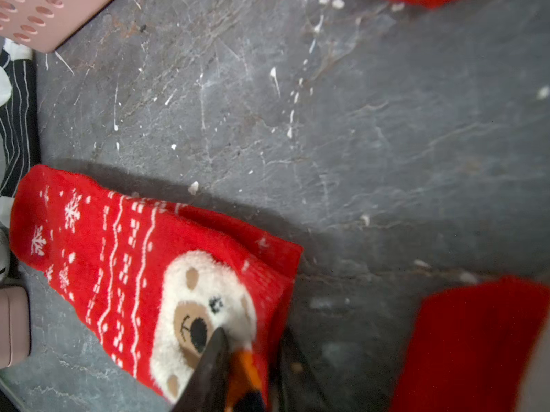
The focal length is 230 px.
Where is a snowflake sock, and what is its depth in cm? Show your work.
Position in the image: (162, 272)
Endpoints: (121, 367), (168, 202)
Size in pixels = √((168 − 121)² + (367 − 202)²) = 172 px
Real size ≈ 8.9 cm
Distance from the camera = focal length × real size ÷ size in pixels = 230 × 8.9 ÷ 172 = 11.9 cm
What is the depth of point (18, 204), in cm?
18.8
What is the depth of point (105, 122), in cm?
16.6
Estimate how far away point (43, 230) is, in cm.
17.7
